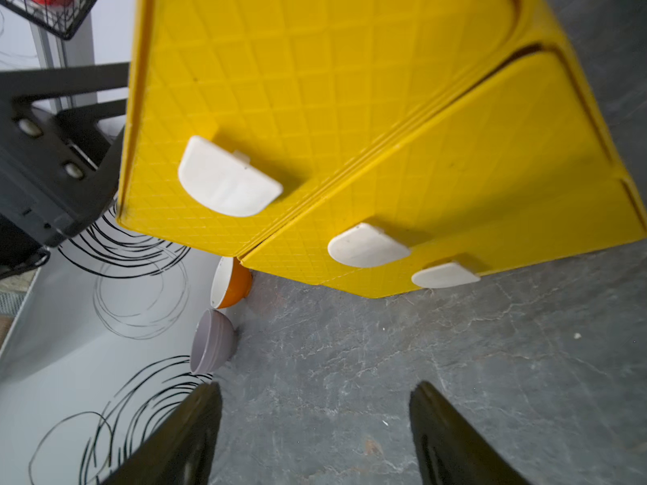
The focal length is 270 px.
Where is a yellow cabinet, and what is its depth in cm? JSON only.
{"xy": [311, 83], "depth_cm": 7.5}
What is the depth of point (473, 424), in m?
0.178
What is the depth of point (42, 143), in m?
0.121
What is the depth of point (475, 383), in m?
0.183
